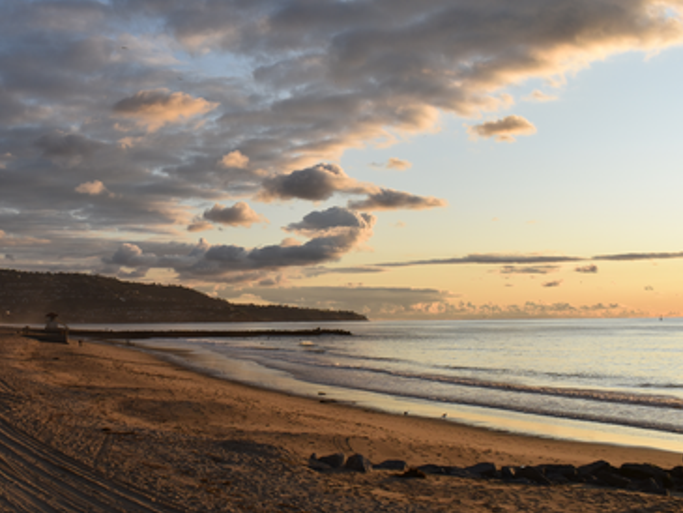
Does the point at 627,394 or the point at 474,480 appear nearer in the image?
the point at 474,480

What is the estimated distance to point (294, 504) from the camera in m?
13.5

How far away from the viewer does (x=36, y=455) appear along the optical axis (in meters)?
15.5

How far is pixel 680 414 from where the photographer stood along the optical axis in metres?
35.4

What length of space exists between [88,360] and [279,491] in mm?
47432

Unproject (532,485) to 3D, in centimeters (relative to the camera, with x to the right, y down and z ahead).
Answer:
(441, 549, 1769)

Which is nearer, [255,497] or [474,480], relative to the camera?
[255,497]

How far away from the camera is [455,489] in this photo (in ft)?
53.8

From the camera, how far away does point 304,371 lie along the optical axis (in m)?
57.6

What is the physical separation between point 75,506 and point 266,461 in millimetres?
6824

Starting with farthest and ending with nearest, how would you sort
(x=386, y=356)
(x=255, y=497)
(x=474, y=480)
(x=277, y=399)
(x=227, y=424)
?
(x=386, y=356) → (x=277, y=399) → (x=227, y=424) → (x=474, y=480) → (x=255, y=497)

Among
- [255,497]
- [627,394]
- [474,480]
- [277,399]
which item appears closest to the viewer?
[255,497]

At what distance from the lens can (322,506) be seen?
1351 cm

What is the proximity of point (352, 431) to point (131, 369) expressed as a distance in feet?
97.0

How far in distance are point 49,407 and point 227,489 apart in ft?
43.5

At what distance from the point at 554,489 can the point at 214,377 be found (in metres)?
34.7

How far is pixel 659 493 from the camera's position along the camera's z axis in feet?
58.8

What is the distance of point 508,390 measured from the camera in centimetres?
4471

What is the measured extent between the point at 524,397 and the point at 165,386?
20.0 meters

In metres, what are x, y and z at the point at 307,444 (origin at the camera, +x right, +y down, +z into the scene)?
(-1.09, 5.74, 21.23)

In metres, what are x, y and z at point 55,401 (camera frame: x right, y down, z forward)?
(-11.52, 5.92, 26.36)

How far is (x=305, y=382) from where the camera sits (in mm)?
47181

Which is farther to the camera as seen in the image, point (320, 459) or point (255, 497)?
point (320, 459)
